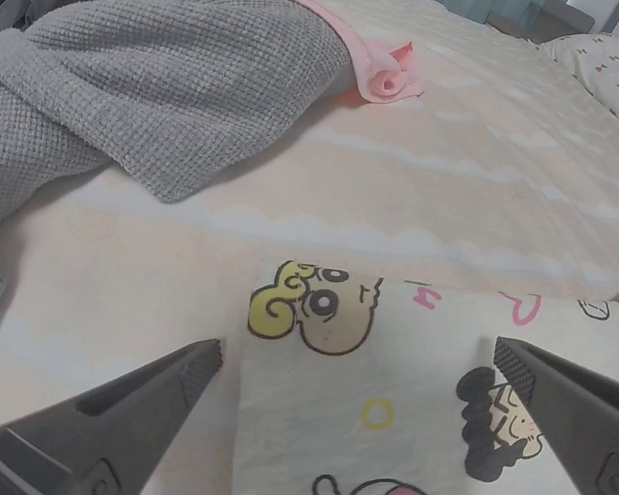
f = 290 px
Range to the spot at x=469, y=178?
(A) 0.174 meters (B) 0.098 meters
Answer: (A)
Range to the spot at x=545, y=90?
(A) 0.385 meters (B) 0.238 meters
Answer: (A)
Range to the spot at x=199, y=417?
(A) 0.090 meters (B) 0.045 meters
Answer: (A)
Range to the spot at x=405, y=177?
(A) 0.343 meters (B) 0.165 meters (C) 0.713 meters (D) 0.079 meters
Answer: (B)
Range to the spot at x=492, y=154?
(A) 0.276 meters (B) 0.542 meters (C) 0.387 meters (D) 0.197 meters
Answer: (D)
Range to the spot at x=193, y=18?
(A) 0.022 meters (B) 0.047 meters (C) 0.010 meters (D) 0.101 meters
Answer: (D)
